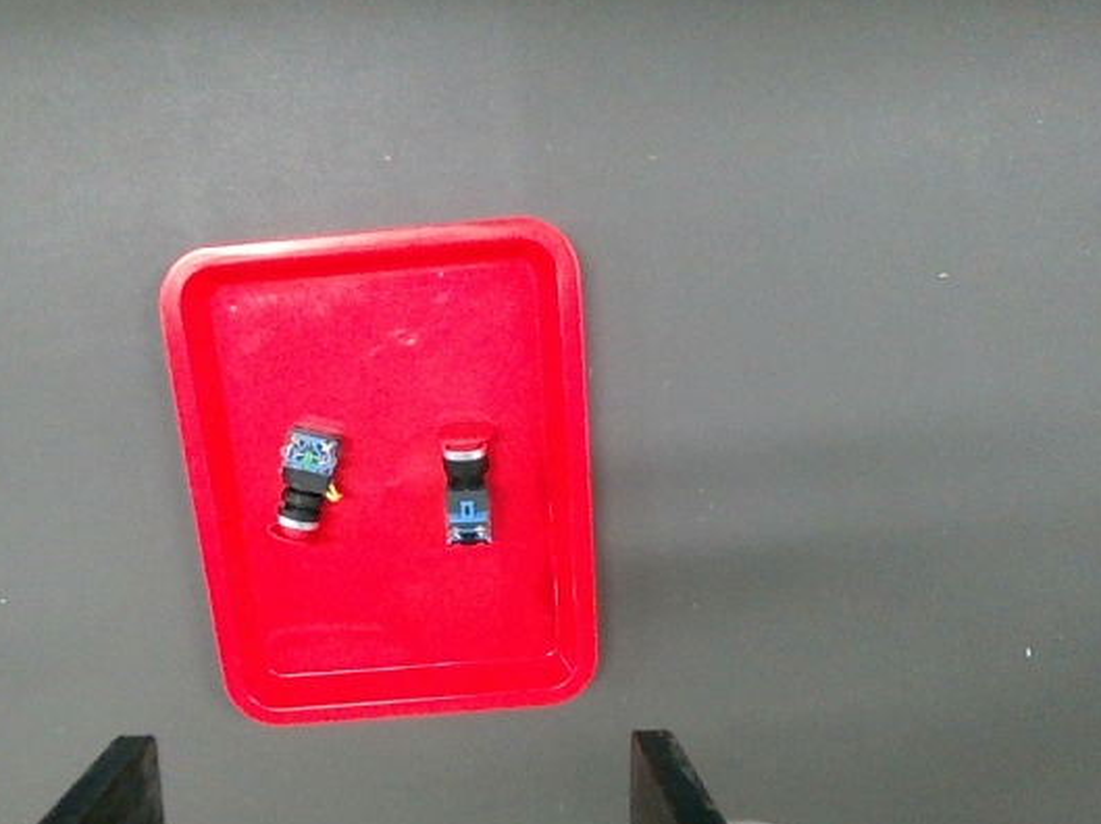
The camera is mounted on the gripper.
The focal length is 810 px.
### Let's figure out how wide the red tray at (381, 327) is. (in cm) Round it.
27 cm

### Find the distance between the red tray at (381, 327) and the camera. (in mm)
539 mm

